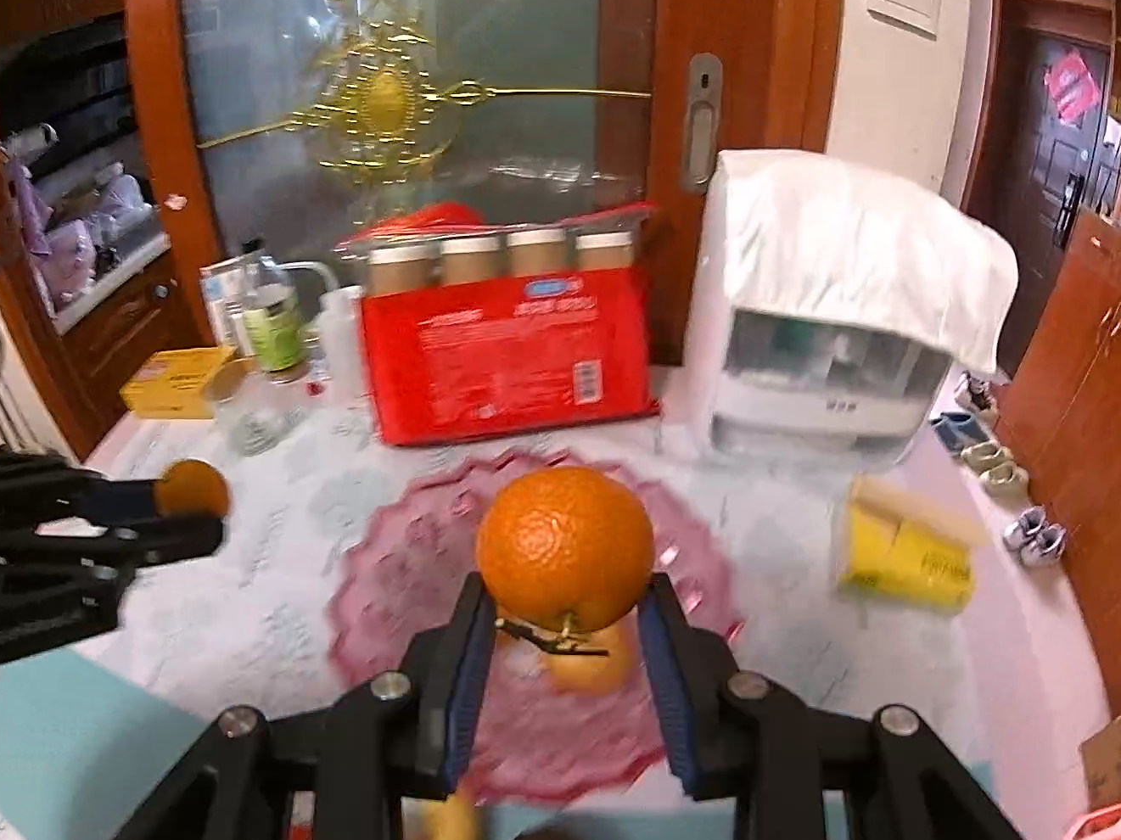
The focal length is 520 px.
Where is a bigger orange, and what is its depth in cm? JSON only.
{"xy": [566, 540], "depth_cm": 10.3}
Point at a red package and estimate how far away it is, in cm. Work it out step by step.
Position in the image: (501, 355)
Edge pixels: (369, 373), (646, 337)
Apparent size = sqrt((646 - 369)^2 + (373 - 337)^2) = 279 px
Actual size ≈ 27.8 cm
Depth = focal length * actual size / apparent size = 520 * 27.8 / 279 = 51.8 cm
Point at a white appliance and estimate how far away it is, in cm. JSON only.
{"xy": [840, 290], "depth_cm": 34.0}
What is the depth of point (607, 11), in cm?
40.0
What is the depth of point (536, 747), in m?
0.285
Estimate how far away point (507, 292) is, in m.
0.461
